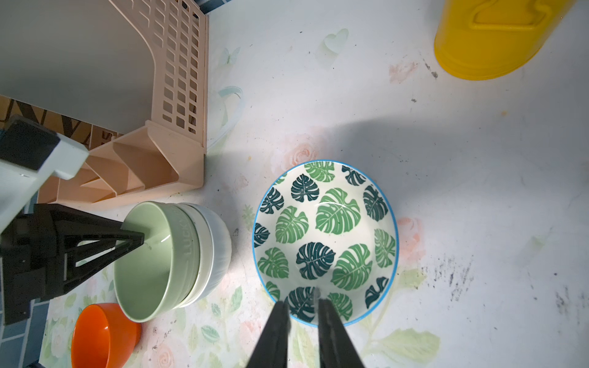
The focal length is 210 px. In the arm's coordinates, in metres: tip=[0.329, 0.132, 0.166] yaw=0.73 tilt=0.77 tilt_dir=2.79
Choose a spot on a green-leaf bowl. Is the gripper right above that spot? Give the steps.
Green-leaf bowl: at (326, 234)
Where the gripper would land: (347, 271)
Gap right in the image: about -0.022 m
Gap up in the image: about 0.032 m
Image right, in the arm's axes = (cos(yaw), sin(yaw)) = (cos(0.73), sin(0.73)) = (0.745, 0.667)
Image up, in the arm's axes = (-sin(yaw), cos(yaw)) = (-0.667, 0.745)
Move = gap right * image right + gap up * image up = -0.022 * (0.745, 0.667) + 0.032 * (-0.667, 0.745) = (-0.038, 0.009) m
Goal = tip + move = (0.329, 0.132) + (-0.038, 0.009) = (0.291, 0.141) m
Distance to move = sqrt((-0.038)^2 + 0.009^2) = 0.039 m
Lined up (within 0.02 m)? 0.039 >= 0.02, so no
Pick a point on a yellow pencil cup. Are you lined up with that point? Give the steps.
Yellow pencil cup: at (491, 35)
Where the gripper would land: (347, 271)
Gap right in the image: about 0.126 m
Gap up in the image: about 0.183 m
Image right, in the arm's axes = (cos(yaw), sin(yaw)) = (cos(0.73), sin(0.73)) = (0.745, 0.667)
Image up, in the arm's axes = (-sin(yaw), cos(yaw)) = (-0.667, 0.745)
Move = gap right * image right + gap up * image up = 0.126 * (0.745, 0.667) + 0.183 * (-0.667, 0.745) = (-0.028, 0.220) m
Goal = tip + move = (0.329, 0.132) + (-0.028, 0.220) = (0.301, 0.352) m
Distance to move = sqrt((-0.028)^2 + 0.220^2) = 0.222 m
Lined up (within 0.02 m)? 0.222 >= 0.02, so no
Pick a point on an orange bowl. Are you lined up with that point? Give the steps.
Orange bowl: at (115, 339)
Where the gripper would land: (347, 271)
Gap right in the image: about -0.341 m
Gap up in the image: about -0.112 m
Image right, in the arm's axes = (cos(yaw), sin(yaw)) = (cos(0.73), sin(0.73)) = (0.745, 0.667)
Image up, in the arm's axes = (-sin(yaw), cos(yaw)) = (-0.667, 0.745)
Move = gap right * image right + gap up * image up = -0.341 * (0.745, 0.667) + (-0.112) * (-0.667, 0.745) = (-0.179, -0.311) m
Goal = tip + move = (0.329, 0.132) + (-0.179, -0.311) = (0.150, -0.179) m
Distance to move = sqrt((-0.179)^2 + (-0.311)^2) = 0.359 m
Lined up (within 0.02 m)? 0.359 >= 0.02, so no
